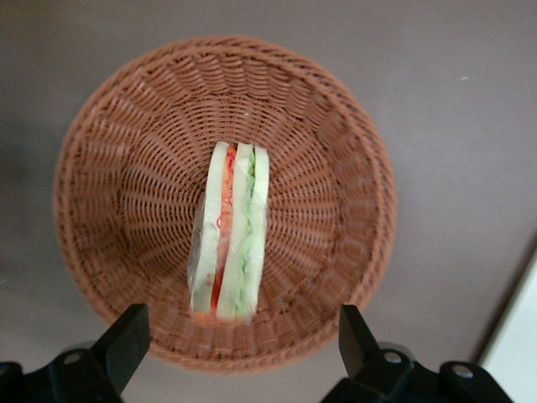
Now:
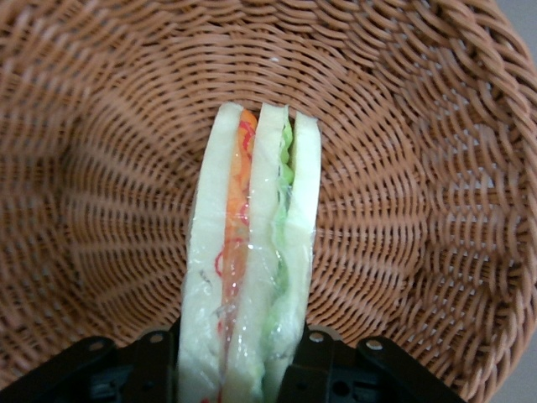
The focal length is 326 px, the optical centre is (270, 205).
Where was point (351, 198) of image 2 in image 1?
[292, 192]
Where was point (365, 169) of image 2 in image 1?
[299, 175]
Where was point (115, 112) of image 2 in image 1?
[154, 145]
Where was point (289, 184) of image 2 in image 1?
[253, 184]
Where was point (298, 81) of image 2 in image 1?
[260, 126]
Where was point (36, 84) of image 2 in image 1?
[114, 131]
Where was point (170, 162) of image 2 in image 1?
[187, 173]
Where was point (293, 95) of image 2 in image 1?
[257, 134]
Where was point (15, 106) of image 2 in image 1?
[103, 143]
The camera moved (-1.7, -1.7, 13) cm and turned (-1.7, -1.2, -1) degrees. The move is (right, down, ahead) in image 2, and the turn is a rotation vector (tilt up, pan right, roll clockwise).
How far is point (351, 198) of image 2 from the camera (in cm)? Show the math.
Same point in image 1: (292, 192)
Lens distortion: small
Without the rotation = (292, 192) rotated by (1.7, 1.2, 1) degrees = (299, 183)
Disparity in x = 299 - 351 = -52 px
Pixels from centre = 299 - 270 = 29 px
Depth = (focal length * move right - pixels from centre * move ahead) / disparity = (326 * (-1.7) - 29 * 13) / (-52) = (-554.2 - 377) / (-52) = -931.2 / (-52) = 17.9 cm
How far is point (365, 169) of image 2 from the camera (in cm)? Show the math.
Same point in image 1: (299, 175)
Lens distortion: small
Without the rotation = (299, 175) rotated by (1.7, 1.2, 1) degrees = (307, 166)
Disparity in x = 307 - 365 = -58 px
Pixels from centre = 307 - 270 = 37 px
Depth = (focal length * move right - pixels from centre * move ahead) / disparity = (326 * (-1.7) - 37 * 13) / (-58) = (-554.2 - 481) / (-58) = -1035.2 / (-58) = 17.8 cm
